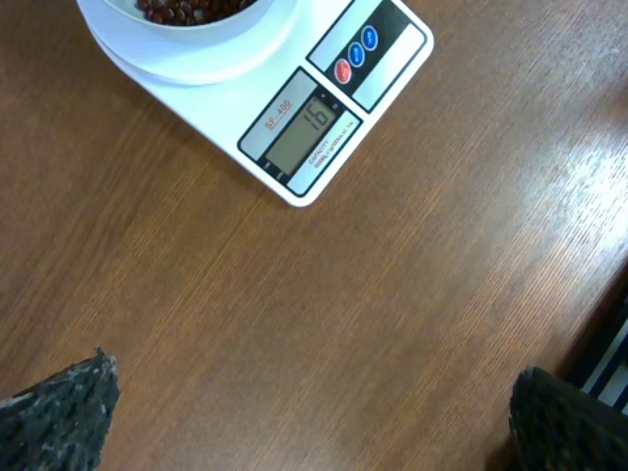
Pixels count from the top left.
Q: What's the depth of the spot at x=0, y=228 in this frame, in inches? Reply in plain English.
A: The spot at x=0, y=228 lies at roughly 11.4 in from the camera.
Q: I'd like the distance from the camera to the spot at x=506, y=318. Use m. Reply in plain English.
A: Seen from the camera, the spot at x=506, y=318 lies at a depth of 0.306 m.
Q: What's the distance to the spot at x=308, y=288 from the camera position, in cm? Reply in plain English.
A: From where the picture was taken, the spot at x=308, y=288 is about 29.9 cm away.
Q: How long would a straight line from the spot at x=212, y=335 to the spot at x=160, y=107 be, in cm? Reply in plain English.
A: The spot at x=212, y=335 and the spot at x=160, y=107 are 16.2 cm apart.
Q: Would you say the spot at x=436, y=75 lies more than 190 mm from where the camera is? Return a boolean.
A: true
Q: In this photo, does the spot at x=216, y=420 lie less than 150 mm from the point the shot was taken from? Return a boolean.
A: false
